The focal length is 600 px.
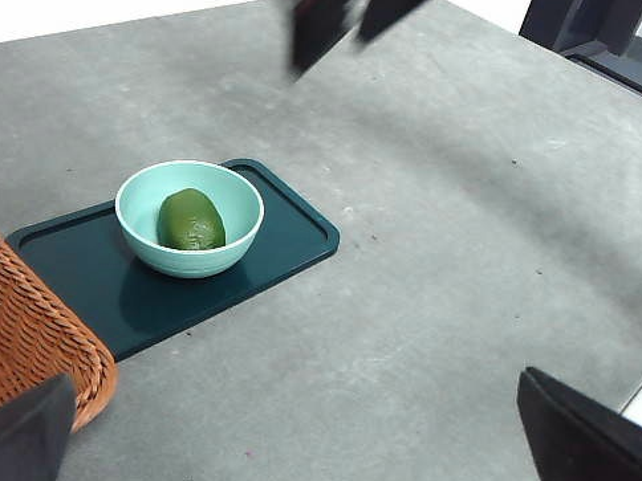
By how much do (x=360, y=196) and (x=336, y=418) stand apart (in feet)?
0.899

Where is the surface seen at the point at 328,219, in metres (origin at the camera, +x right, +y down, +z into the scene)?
(0.007, -0.021, 0.608)

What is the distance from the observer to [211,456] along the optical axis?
15.78 inches

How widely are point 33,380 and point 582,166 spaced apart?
66.8cm

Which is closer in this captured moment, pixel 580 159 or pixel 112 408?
pixel 112 408

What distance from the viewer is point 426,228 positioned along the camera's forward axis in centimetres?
62.4

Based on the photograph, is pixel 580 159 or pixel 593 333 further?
pixel 580 159

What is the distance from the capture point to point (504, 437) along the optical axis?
45.4 centimetres

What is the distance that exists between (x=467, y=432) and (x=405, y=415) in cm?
4.7

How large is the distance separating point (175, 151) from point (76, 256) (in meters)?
0.186

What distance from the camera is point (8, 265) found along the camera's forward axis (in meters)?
0.409

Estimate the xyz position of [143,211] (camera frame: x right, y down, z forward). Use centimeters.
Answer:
(-15.5, -2.6, 52.4)

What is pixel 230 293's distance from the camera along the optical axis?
1.668 feet

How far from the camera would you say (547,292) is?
0.584 metres

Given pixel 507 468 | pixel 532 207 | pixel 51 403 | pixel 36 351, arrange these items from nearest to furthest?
pixel 51 403 < pixel 36 351 < pixel 507 468 < pixel 532 207

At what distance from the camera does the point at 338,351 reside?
485 mm

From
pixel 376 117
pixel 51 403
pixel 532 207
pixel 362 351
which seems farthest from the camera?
pixel 376 117

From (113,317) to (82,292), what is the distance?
0.037 metres

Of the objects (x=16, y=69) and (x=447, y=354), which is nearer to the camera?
(x=447, y=354)

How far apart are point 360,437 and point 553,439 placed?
34.1cm

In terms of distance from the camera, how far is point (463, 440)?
0.446m

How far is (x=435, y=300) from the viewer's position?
54.9 cm

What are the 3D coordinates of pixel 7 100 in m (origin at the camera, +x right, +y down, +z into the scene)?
(-0.350, -0.157, 0.664)
